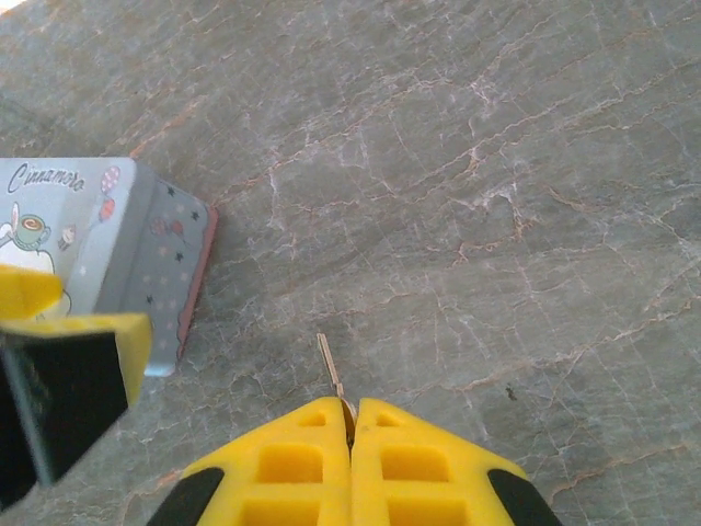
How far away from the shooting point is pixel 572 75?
0.235 meters

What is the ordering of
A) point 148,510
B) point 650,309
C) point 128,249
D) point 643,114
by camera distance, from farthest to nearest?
point 148,510 > point 128,249 > point 643,114 > point 650,309

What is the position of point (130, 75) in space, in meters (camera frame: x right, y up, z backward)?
(-0.214, 0.176, -0.405)

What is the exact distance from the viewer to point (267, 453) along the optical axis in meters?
0.072

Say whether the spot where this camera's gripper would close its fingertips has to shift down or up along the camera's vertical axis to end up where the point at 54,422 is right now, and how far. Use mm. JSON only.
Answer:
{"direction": "down", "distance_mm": 22}

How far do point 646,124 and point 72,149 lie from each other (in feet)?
1.529

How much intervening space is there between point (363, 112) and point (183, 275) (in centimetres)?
16.2

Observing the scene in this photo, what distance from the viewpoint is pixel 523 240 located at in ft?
0.729

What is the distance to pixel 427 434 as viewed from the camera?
0.075m

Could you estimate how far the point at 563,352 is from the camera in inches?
7.92

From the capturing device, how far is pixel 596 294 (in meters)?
0.202

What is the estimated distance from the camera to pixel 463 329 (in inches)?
8.76

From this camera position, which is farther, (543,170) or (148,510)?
(148,510)

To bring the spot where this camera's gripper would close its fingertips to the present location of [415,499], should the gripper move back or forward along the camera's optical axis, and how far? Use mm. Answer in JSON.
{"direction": "back", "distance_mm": 34}

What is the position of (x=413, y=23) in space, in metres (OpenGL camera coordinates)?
(0.039, 0.159, -0.287)

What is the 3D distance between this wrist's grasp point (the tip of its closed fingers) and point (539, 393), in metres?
0.141

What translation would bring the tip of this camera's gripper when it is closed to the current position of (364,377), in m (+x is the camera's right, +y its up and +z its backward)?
(0.005, -0.030, -0.143)

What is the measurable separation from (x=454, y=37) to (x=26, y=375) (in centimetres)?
28.1

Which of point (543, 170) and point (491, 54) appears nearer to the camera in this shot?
point (543, 170)

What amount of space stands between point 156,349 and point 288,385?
0.091 metres

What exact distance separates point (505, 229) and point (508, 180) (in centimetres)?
2.8

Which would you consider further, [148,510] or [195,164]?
[195,164]

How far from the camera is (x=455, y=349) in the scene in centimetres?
22.1

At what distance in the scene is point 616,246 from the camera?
20.4 centimetres

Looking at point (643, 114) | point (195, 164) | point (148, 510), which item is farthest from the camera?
point (195, 164)

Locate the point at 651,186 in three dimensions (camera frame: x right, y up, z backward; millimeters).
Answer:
(143, 35, -205)

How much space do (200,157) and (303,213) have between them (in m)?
0.114
